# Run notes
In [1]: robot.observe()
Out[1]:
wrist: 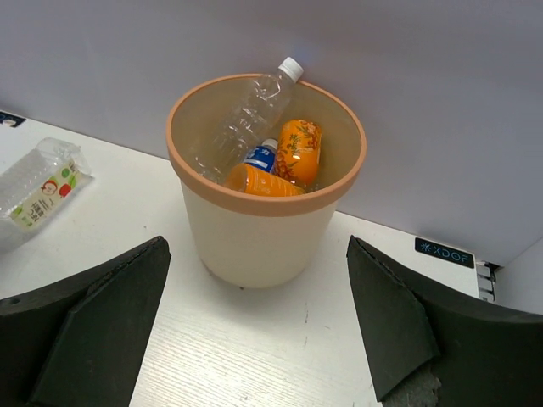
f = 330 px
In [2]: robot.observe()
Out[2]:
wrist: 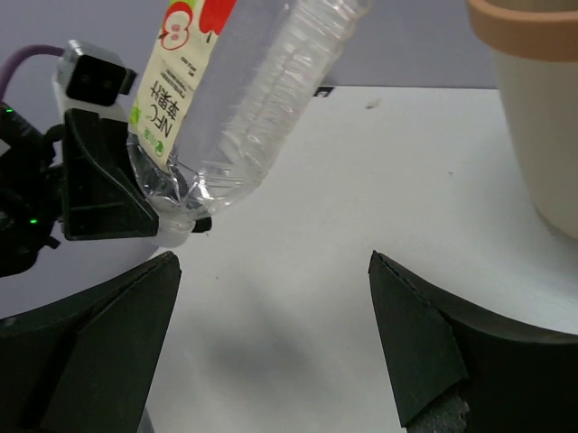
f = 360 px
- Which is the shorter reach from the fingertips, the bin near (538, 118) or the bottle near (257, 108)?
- the bottle
